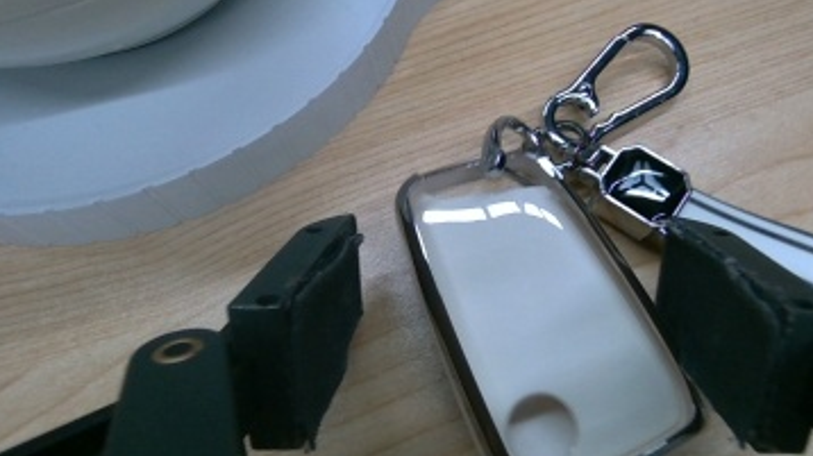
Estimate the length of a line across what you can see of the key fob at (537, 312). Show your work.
Actual size ≈ 3.8 cm
Edge pixels: (446, 359), (628, 267)
Size in the image = sqrt((628 - 446)^2 + (359 - 267)^2) = 204 px
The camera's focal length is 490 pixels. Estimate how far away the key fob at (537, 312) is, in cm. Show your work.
Distance from the camera = focal length * actual size / size in the image = 490 * 3.8 / 204 = 9.1 cm
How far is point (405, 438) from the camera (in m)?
0.10
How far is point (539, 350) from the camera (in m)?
0.09
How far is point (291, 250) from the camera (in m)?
0.08
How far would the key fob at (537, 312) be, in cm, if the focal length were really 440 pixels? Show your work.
Distance from the camera = focal length * actual size / size in the image = 440 * 3.8 / 204 = 8.2 cm
